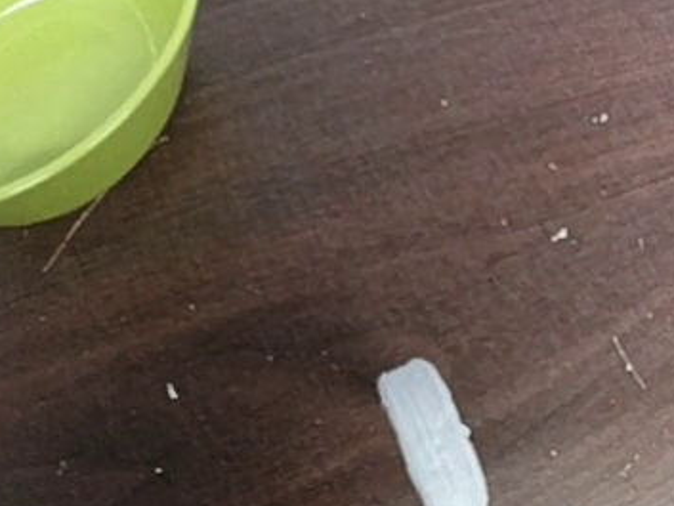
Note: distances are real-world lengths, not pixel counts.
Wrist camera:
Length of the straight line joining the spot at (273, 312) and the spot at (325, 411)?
About 3.1 centimetres.
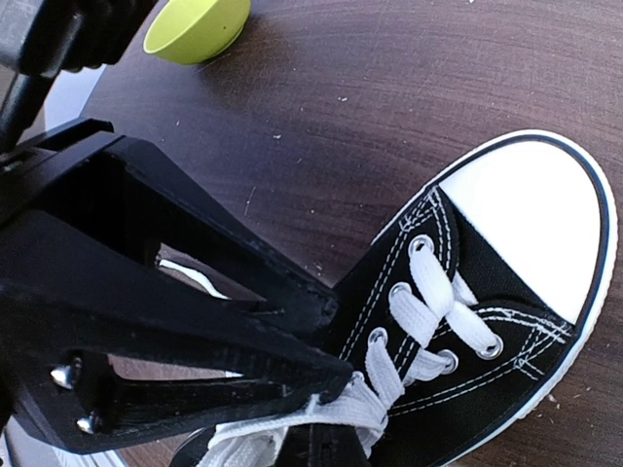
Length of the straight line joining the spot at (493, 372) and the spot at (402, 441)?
About 4.2 centimetres.
